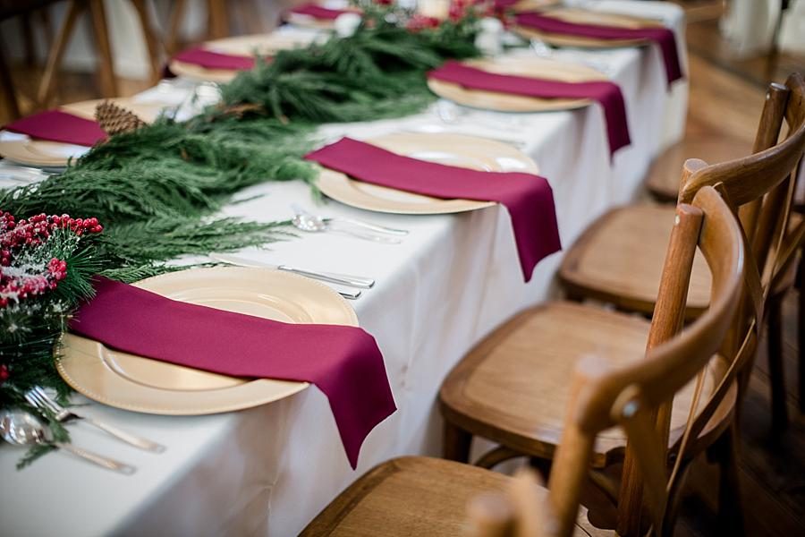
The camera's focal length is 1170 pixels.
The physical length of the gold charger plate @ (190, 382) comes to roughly 30 cm.
